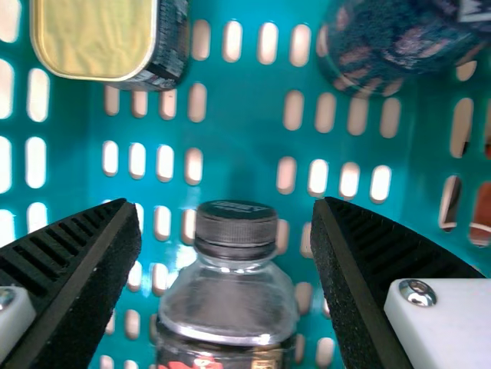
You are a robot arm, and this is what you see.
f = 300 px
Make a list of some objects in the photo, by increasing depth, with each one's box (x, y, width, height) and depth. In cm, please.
1. rectangular tin can: [31, 0, 158, 91], 12.3 cm
2. clear bottle with black cap: [157, 201, 141, 168], 12.3 cm
3. teal plastic basket: [0, 0, 491, 369], 17.1 cm

